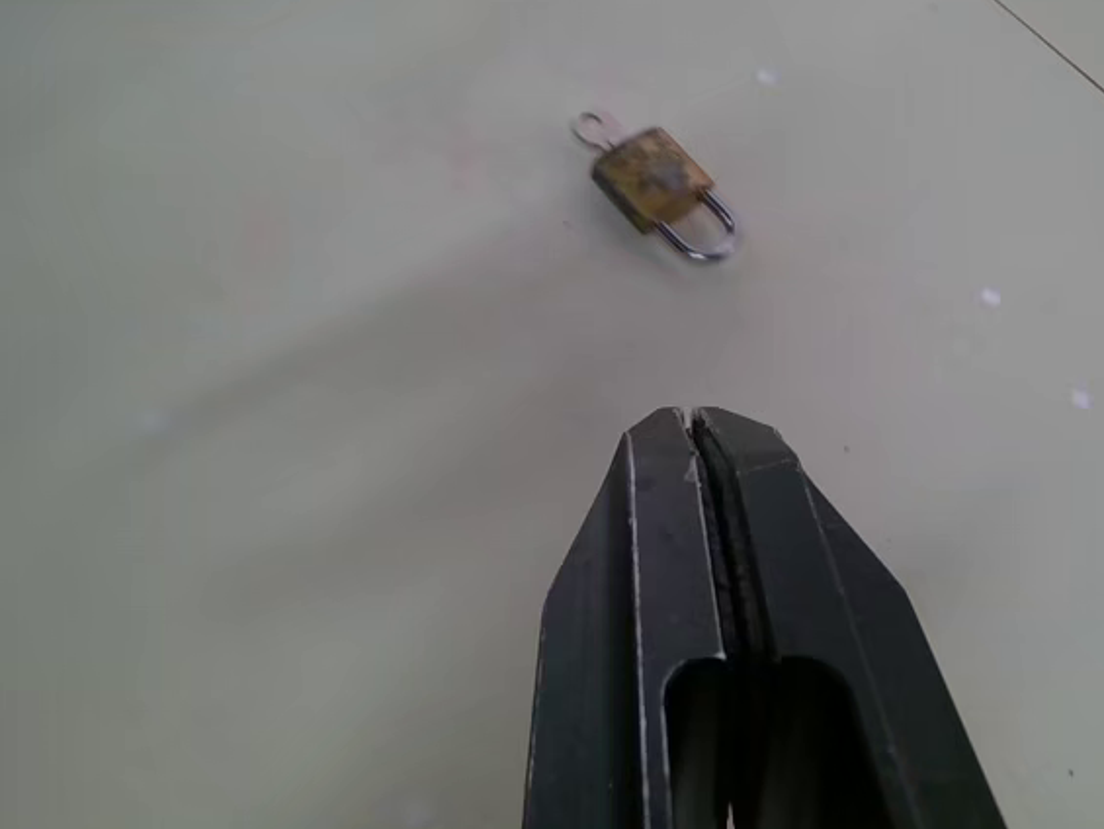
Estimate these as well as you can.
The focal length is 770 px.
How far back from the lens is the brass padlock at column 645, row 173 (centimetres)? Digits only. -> 19.7
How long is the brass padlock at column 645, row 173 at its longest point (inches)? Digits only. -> 2.2
